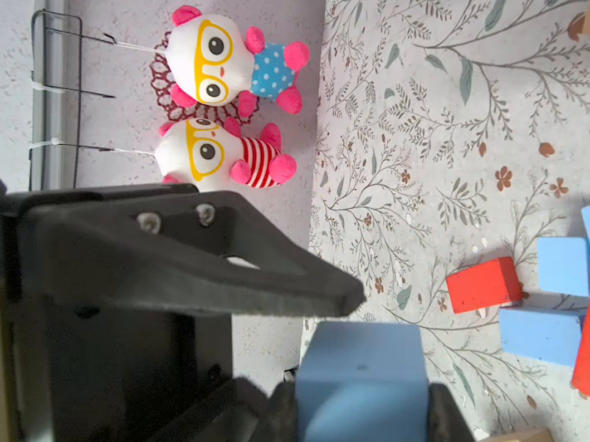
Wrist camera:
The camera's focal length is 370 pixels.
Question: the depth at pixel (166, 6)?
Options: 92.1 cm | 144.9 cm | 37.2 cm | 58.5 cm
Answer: 58.5 cm

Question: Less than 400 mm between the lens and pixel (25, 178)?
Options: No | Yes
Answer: No

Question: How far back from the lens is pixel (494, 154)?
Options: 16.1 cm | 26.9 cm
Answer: 26.9 cm

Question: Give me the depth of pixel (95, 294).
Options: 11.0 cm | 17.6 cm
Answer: 11.0 cm

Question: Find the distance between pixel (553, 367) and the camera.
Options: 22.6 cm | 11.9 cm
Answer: 22.6 cm

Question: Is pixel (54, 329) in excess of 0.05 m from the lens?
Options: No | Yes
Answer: Yes

